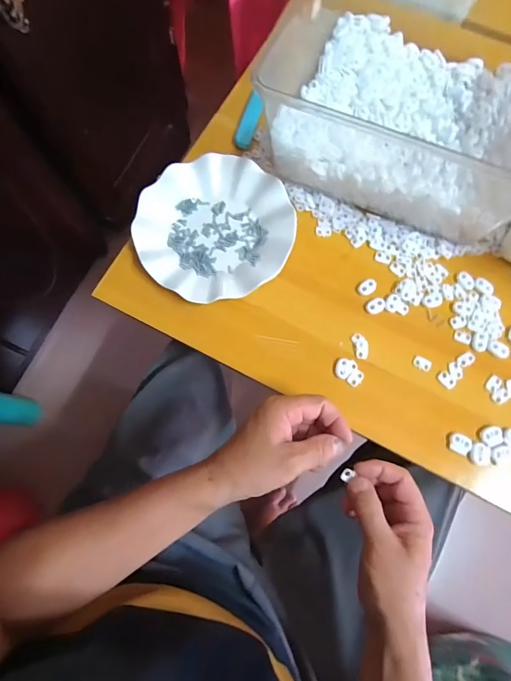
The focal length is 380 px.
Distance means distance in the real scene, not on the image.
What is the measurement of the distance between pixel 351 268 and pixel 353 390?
0.146 m

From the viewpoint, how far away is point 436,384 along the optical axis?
419 millimetres

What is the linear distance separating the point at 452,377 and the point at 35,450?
922mm

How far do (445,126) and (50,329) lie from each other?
2.921 ft

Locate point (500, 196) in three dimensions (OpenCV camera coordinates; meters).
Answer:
(0.277, -0.163, 0.435)

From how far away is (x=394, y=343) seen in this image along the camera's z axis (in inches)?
16.95

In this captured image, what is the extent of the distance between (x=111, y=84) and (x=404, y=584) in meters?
0.922

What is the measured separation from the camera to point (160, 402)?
20.50 inches

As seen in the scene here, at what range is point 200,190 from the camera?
1.560 feet

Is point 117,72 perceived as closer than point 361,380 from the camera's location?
No

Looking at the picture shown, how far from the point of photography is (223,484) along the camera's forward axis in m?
0.318

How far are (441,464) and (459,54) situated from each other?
1.845 ft

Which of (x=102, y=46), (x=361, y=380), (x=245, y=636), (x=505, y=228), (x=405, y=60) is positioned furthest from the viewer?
(x=102, y=46)

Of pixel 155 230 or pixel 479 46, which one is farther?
pixel 479 46

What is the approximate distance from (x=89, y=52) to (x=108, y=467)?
0.717 m

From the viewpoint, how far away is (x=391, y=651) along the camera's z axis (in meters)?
0.310

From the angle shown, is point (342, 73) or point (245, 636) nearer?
point (245, 636)

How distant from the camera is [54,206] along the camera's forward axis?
789 millimetres

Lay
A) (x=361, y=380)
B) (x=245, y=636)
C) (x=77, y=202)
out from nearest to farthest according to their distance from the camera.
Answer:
(x=245, y=636) < (x=361, y=380) < (x=77, y=202)

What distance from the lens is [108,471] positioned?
494 millimetres

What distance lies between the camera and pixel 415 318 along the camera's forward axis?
1.432 ft

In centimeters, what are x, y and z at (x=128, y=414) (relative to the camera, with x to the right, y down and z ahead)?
(-17.4, 10.2, 52.9)

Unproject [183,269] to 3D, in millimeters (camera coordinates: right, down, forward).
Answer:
(-83, -82, 446)
